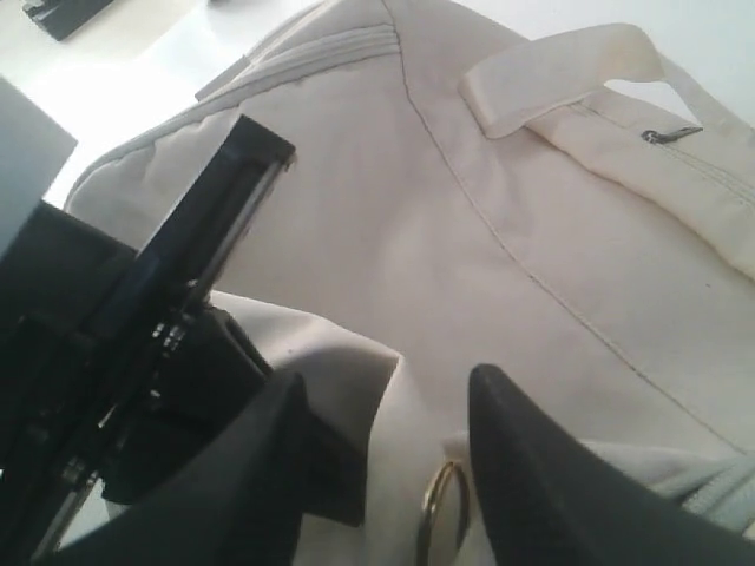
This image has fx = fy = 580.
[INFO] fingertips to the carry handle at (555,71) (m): 0.280
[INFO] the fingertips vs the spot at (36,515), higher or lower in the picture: higher
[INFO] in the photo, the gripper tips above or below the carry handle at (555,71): below
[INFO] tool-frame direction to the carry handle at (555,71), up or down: up
